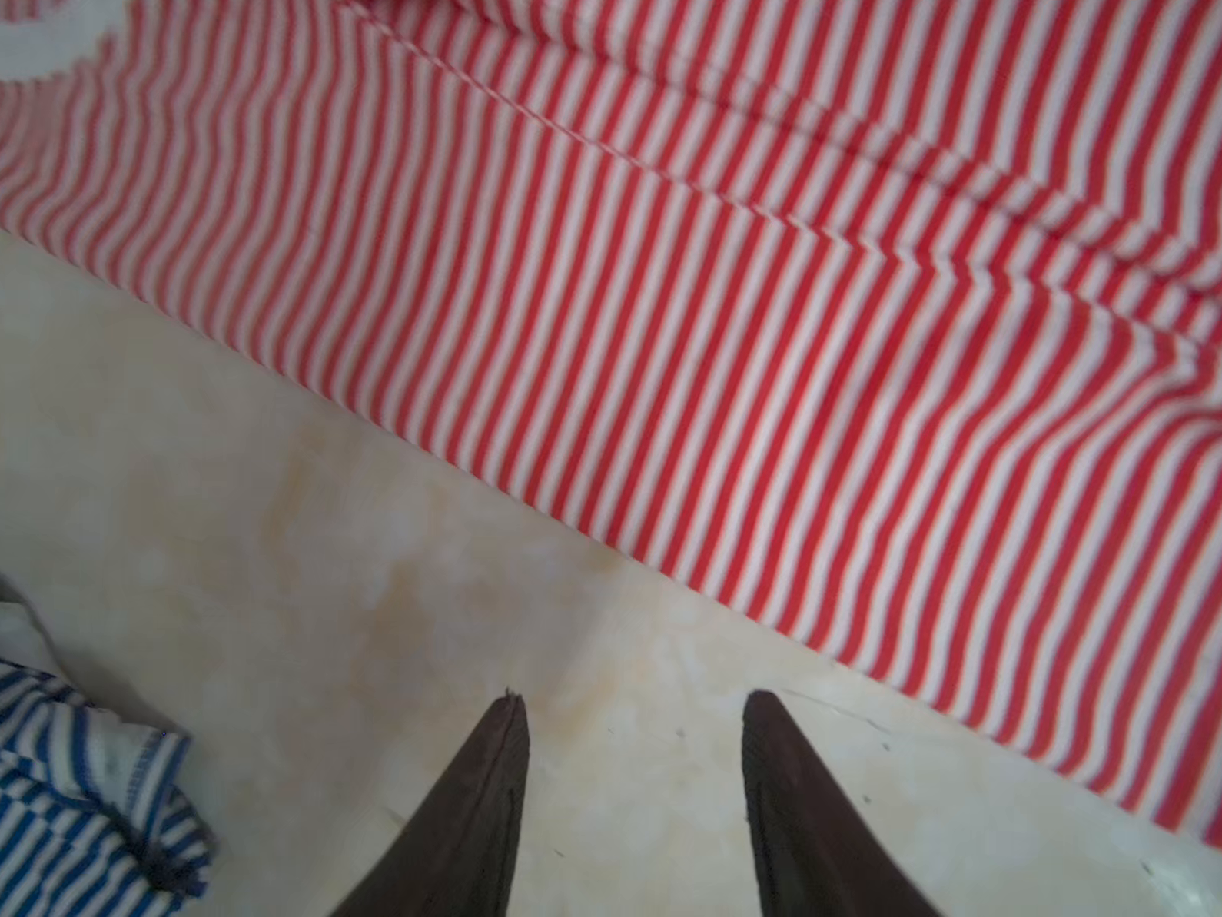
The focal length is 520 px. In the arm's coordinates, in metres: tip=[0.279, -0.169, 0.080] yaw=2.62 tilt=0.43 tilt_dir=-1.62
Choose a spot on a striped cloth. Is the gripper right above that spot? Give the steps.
Striped cloth: pixel (868, 297)
Going straight down, the gripper lands at: (667, 589)
Offset right in the picture ≈ 0.057 m
Offset up in the picture ≈ 0.083 m
Picture right, in the arm's axes = (cos(yaw), sin(yaw)) = (cos(2.62), sin(2.62)) = (-0.867, 0.498)
Picture up, in the arm's axes = (-sin(yaw), cos(yaw)) = (-0.498, -0.867)
Move = offset right × picture right + offset up × picture up = 0.057 × (-0.867, 0.498) + 0.083 × (-0.498, -0.867) = (-0.091, -0.044) m
Target = tip + move = (0.279, -0.169) + (-0.091, -0.044) = (0.188, -0.213) m
Distance to move = √((-0.091)² + (-0.044)²) = 0.101 m
Lined up (within 0.02 m)? 0.101 ≥ 0.02, so no
